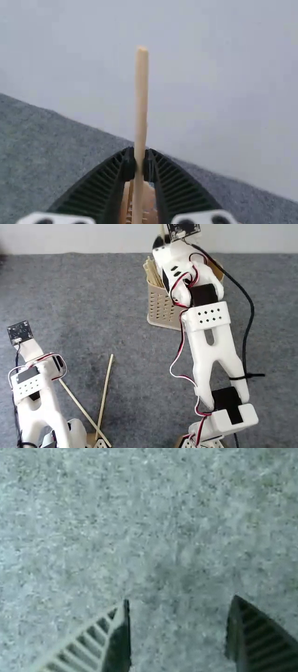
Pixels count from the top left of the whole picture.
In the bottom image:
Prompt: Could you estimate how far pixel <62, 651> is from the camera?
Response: Approx. 10 centimetres.

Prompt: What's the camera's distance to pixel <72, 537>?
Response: Approx. 16 centimetres.

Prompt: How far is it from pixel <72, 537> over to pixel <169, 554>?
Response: Approx. 4 centimetres.

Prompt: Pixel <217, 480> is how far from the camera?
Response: Approx. 16 centimetres.

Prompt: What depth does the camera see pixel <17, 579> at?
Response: Approx. 16 centimetres.

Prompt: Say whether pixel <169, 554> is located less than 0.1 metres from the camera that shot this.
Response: No.

